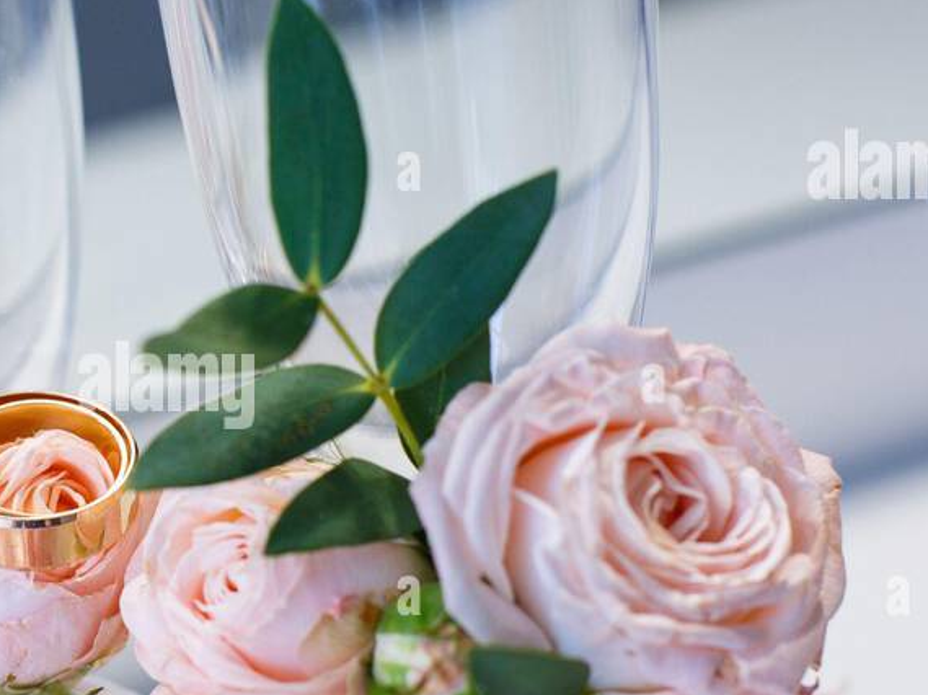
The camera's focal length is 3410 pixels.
In the real world, how wide is the rose bud at [640, 531]? Answer in cm. Digits only.
4.1
Let me check the distance from the green leaf at [313, 142] to the rose bud at [640, 531]. Answer in cm. Digits only.
4.7
what depth is the gold wedding ring at [20, 527] at
Answer in cm. Digits only.
34.4
